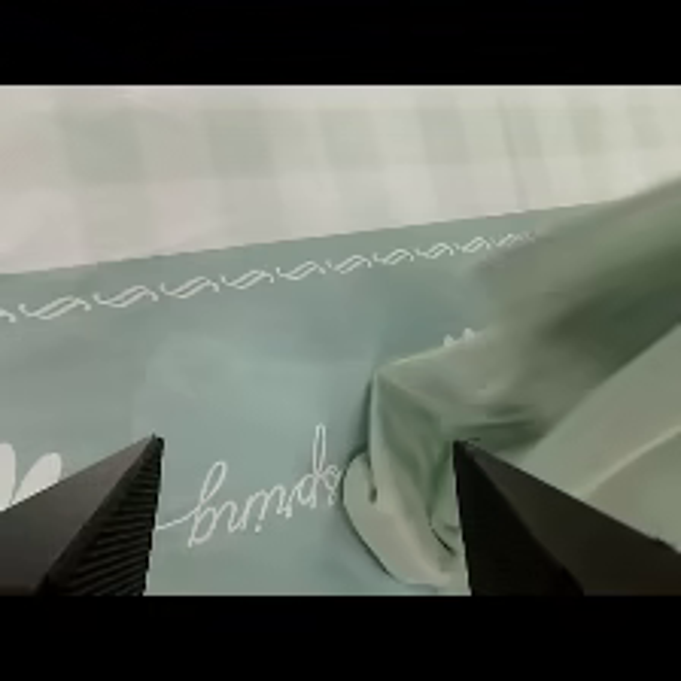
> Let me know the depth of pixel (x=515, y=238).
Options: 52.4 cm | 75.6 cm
52.4 cm
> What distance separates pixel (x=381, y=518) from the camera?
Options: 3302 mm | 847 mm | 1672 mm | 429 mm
429 mm
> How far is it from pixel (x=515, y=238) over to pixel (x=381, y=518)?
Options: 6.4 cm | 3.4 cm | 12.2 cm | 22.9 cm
22.9 cm
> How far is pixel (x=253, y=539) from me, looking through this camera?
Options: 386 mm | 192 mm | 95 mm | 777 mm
386 mm
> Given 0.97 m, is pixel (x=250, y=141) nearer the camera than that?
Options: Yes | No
Yes
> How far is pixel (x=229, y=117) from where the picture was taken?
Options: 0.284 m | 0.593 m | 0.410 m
0.410 m
